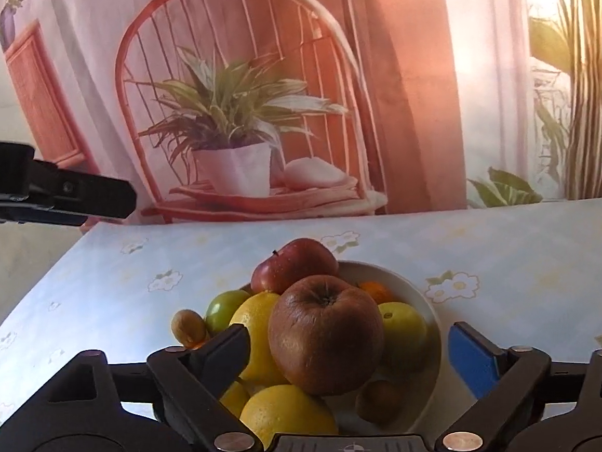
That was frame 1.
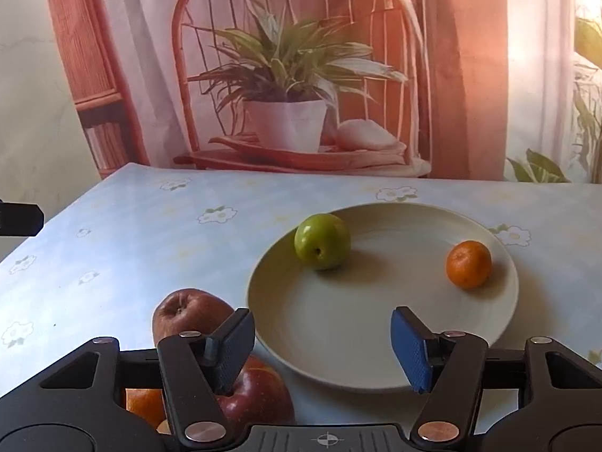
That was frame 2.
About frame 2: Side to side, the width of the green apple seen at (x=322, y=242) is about 1.8 inches.
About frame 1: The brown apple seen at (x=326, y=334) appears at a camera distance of 7.2 inches.
